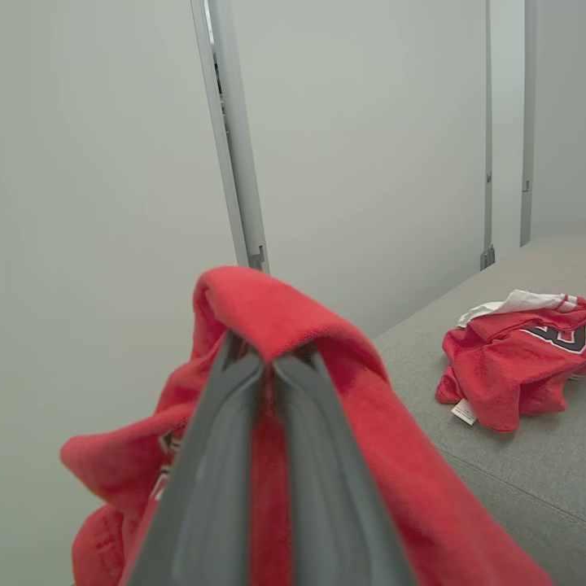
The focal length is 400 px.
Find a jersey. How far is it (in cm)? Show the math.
Position in the image: (531, 367)
Endpoints: (489, 303), (566, 403)
Span in the image = sqrt((566 - 489)^2 + (403 - 303)^2) = 126 px
Real span: about 13.6 cm
Distance from the camera = focal length * real span / span in the image = 400 * 13.6 / 126 = 43.2 cm
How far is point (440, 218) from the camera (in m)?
1.24
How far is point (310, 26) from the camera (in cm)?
77.7
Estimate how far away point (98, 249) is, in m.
0.59
